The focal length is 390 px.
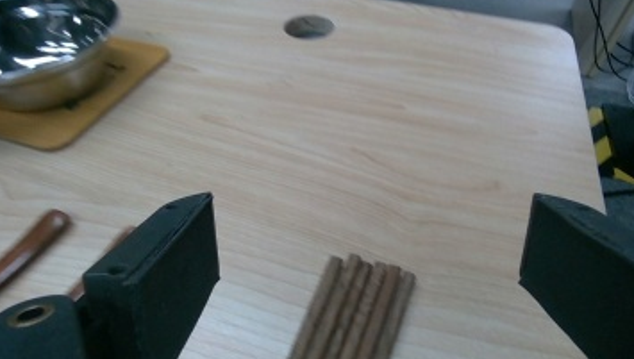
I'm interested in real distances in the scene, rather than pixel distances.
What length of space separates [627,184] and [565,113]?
0.979 metres

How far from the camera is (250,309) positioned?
0.193 metres

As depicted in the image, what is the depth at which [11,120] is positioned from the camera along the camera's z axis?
28.9 centimetres

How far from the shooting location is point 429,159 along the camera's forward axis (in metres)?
0.259

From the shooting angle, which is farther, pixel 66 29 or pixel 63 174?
pixel 66 29

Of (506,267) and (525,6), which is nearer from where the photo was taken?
(506,267)

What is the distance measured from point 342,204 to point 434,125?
10.1cm

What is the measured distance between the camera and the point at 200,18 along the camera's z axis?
0.400 meters

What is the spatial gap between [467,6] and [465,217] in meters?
1.775

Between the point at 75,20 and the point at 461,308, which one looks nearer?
the point at 461,308

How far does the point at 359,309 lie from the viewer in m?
0.186

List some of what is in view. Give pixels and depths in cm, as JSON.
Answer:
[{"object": "slat mat", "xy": [347, 329], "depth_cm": 17.9}]

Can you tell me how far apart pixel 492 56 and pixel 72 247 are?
35.3cm

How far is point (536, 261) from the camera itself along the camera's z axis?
0.087m

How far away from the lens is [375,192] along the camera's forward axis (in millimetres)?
242

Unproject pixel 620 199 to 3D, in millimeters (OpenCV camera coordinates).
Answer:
(803, 52, 981)

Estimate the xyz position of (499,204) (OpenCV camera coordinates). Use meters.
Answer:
(0.112, 0.015, 0.232)

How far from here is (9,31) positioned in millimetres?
322
